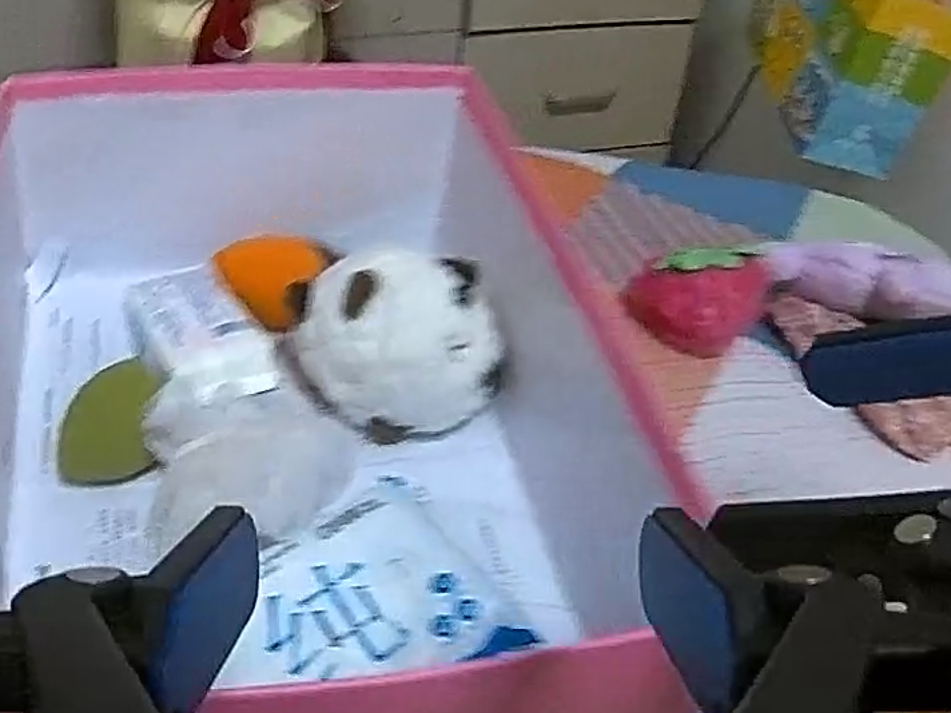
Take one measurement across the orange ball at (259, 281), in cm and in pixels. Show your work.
True size ≈ 3.5 cm
Opposite edges: (245, 307), (285, 236)
Size in the image = sqrt((285 - 245)^2 + (307 - 236)^2) = 81 px
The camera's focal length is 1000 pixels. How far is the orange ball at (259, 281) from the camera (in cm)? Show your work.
Depth = focal length * true size / size in the image = 1000 * 3.5 / 81 = 43.2 cm
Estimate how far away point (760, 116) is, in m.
1.214
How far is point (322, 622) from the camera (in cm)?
30.1
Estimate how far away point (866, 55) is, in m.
0.816
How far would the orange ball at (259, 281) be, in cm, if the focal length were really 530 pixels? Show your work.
Depth = focal length * true size / size in the image = 530 * 3.5 / 81 = 22.9 cm
